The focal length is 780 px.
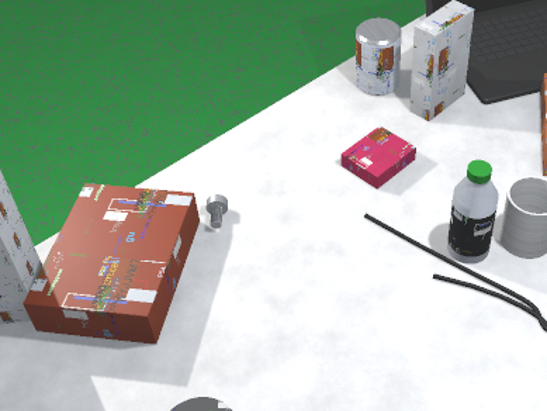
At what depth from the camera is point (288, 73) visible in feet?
9.407

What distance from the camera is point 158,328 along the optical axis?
3.270ft

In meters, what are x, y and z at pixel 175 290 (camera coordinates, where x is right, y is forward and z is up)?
(-0.128, 1.049, -0.111)

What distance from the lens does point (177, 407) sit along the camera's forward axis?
810 millimetres

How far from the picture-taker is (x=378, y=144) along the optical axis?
117.5cm

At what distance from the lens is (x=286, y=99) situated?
51.44 inches

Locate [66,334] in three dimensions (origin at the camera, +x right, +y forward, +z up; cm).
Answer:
(-25.8, 101.8, -16.0)

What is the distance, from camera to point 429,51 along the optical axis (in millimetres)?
1147

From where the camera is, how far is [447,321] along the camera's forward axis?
98.3 cm

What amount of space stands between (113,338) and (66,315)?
0.064 meters

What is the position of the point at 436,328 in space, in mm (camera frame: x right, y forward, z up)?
(204, 977, -154)

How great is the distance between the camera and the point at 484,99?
125.2 cm

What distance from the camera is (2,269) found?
37.84 inches

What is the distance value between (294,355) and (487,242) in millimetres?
292
